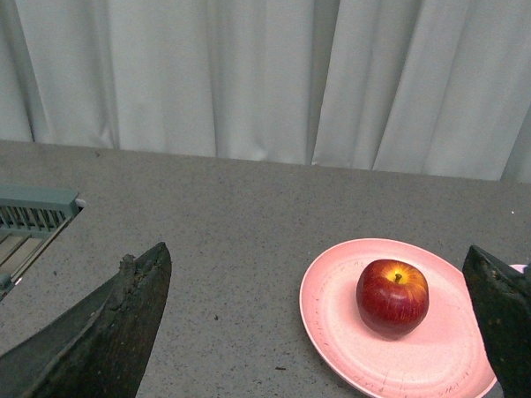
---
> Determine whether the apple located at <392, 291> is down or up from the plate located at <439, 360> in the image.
up
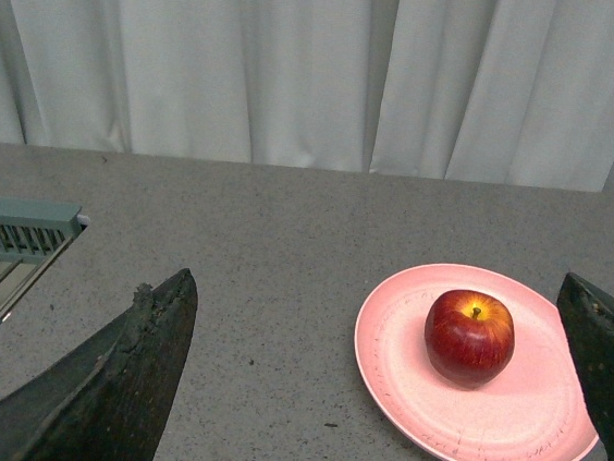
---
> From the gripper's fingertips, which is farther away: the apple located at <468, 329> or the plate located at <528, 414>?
the plate
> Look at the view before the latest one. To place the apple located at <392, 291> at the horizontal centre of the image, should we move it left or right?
left
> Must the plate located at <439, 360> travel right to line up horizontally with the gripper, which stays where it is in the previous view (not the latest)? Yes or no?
no
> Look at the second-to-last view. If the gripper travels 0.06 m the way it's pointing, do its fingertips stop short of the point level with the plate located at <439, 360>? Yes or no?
yes
